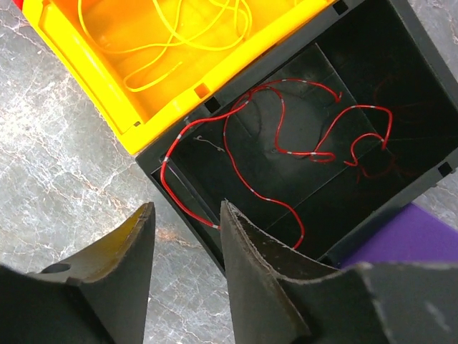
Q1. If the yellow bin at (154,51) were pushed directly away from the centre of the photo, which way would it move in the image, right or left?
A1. left

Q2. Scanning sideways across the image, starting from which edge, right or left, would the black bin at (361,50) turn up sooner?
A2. right

